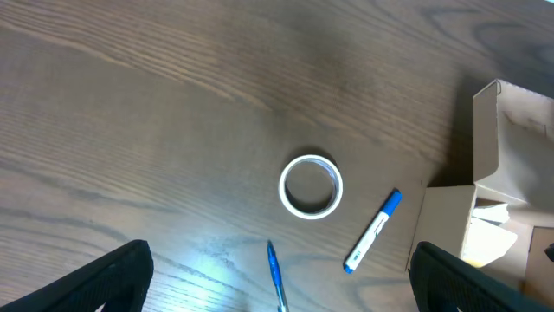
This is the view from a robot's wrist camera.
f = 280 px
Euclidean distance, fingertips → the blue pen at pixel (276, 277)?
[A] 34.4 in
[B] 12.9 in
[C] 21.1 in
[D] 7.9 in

[B]

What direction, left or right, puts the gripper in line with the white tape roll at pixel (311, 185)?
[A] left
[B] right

[B]

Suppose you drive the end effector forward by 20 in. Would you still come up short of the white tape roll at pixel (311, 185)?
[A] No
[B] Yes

[A]

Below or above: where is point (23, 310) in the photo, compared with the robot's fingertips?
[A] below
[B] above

[A]

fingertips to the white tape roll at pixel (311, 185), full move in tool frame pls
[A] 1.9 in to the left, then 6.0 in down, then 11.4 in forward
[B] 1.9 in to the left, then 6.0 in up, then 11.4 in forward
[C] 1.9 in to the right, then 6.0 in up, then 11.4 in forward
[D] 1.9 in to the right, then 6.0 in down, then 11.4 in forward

[D]

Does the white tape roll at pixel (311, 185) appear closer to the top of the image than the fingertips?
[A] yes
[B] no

[A]

